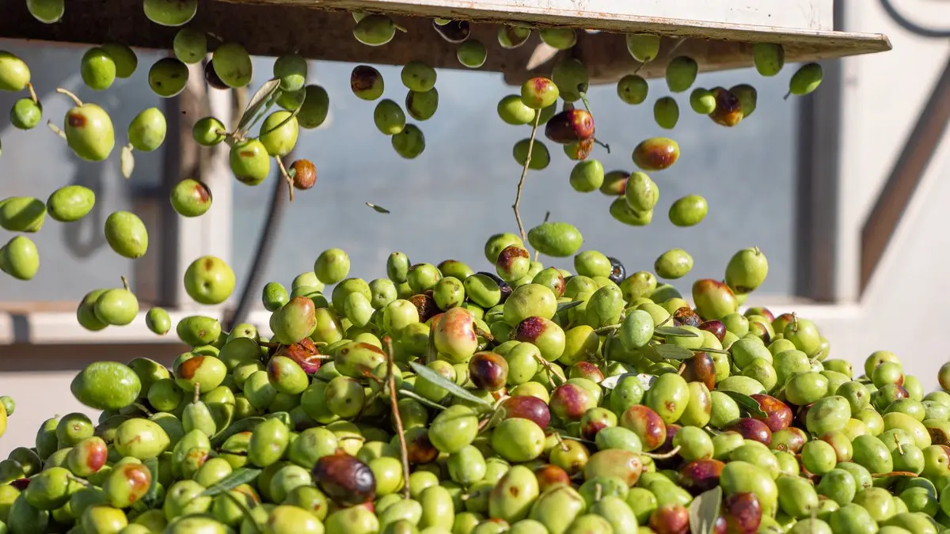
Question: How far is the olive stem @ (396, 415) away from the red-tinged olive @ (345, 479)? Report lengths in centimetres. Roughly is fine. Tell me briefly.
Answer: It's about 4 centimetres.

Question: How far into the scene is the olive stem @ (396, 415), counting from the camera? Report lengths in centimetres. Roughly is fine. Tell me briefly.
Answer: Somewhere near 51 centimetres.

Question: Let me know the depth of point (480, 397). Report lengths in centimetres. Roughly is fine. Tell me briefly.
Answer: The camera is 55 centimetres from point (480, 397).

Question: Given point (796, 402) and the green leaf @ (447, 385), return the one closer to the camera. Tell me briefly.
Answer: I'd say the green leaf @ (447, 385).

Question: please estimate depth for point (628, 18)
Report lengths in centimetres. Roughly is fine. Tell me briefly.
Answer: Somewhere near 56 centimetres.

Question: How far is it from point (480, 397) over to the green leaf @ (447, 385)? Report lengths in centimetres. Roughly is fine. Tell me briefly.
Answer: They're about 3 centimetres apart.

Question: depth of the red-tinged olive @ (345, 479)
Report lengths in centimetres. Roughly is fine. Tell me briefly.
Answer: The camera is 49 centimetres from the red-tinged olive @ (345, 479).

